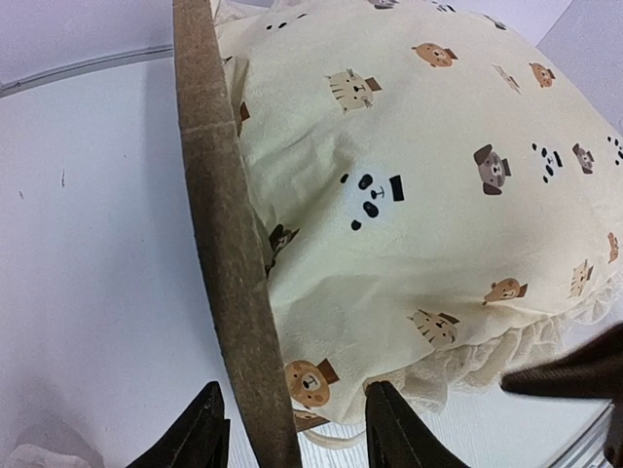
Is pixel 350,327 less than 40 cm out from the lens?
yes

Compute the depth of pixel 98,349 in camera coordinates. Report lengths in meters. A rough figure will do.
Somewhere near 0.26 m.

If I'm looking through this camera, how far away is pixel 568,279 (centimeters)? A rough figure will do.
Maybe 18 cm.

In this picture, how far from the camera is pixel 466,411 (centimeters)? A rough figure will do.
Depth: 30 cm.

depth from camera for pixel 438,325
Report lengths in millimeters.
Depth: 159 mm.

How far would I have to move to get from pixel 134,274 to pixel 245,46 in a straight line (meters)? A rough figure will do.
Somewhere around 0.23 m.

